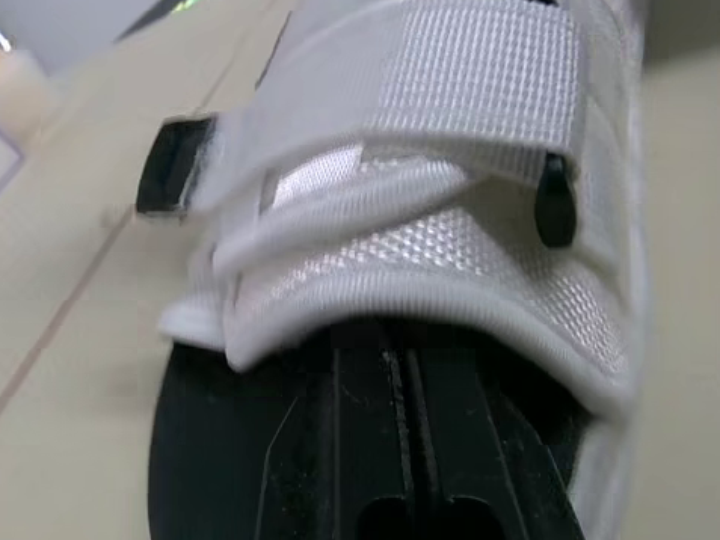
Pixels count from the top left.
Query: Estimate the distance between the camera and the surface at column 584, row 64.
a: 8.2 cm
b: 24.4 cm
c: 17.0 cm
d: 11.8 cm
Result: a
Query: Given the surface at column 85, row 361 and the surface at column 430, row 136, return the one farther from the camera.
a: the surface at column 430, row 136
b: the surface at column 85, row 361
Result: b
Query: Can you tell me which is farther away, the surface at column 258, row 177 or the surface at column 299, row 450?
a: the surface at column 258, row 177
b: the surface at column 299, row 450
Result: a
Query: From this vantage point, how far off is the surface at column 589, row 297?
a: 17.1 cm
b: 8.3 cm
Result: b
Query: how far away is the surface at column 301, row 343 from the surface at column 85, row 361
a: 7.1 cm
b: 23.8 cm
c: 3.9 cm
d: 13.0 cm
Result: d
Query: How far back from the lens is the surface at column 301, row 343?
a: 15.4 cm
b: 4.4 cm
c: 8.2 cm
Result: c
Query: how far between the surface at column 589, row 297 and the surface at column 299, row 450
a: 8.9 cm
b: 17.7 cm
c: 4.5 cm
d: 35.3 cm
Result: c
